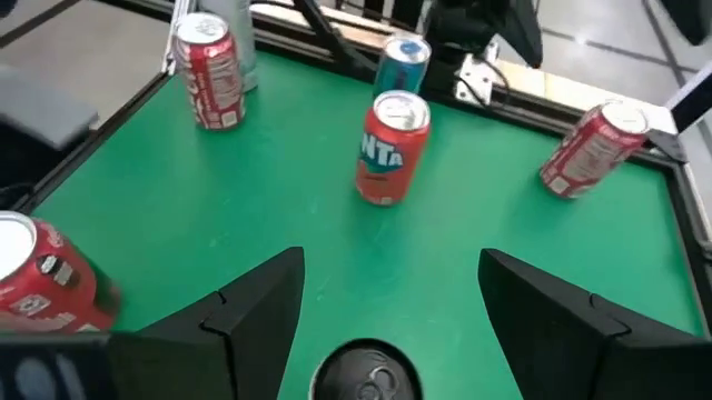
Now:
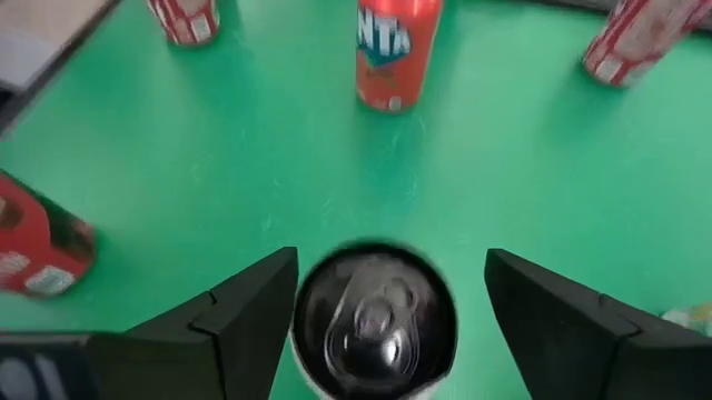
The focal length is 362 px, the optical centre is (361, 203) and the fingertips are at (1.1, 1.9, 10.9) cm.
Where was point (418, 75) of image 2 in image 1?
[407, 182]
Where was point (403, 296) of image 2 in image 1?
[387, 380]
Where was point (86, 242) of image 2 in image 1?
[114, 301]
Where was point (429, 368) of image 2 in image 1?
out of view
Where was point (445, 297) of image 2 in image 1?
[416, 385]
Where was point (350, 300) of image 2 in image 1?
[350, 384]
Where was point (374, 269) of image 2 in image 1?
[367, 359]
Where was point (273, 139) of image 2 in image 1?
[281, 219]
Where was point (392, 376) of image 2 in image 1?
out of view
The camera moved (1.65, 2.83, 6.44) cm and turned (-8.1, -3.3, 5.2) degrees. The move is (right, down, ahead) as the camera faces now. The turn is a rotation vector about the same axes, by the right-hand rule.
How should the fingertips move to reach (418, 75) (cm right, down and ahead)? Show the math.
In image 1: (407, 182)
Lens distortion: small
With the camera's turn undone = (407, 182) rotated by (8.1, 3.3, -5.2) degrees = (425, 124)
Shift in y = 124 - 75 = 49 px
Pixels from centre = 124 - 203 = -79 px
Depth = (focal length · move down - pixels from centre · move ahead) / shift = (362 · 2.83 - (-79) · 6.44) / 49 = (1024.46 - (-508.76)) / 49 = 1533.22 / 49 = 31.3 cm
Right of the camera = (x - centre x) · depth / focal length = (418 - 361) · 31.3 / 362 = 4.9 cm
Down from the camera = (y - centre y) · depth / focal length = (75 - 203) · 31.3 / 362 = -11.1 cm
Offset = (right, down, depth) - fingertips = (4.9, -11.1, 31.3) - (1.1, 1.9, 10.9) = (3.8, -13.0, 20.4) cm
Between the fingers? no
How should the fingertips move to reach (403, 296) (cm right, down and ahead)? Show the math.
In image 1: (387, 380)
Lens distortion: small, but the parallax is too slight for a reliable depth
Estimated depth ≈ 11.4 cm
Right of the camera = (x - centre x) · depth / focal length = (403 - 361) · 11.4 / 362 = 1.3 cm
Down from the camera = (y - centre y) · depth / focal length = (296 - 203) · 11.4 / 362 = 2.9 cm
Offset = (right, down, depth) - fingertips = (1.3, 2.9, 11.4) - (1.1, 1.9, 10.9) = (0.2, 1.0, 0.5) cm
Between the fingers? maybe
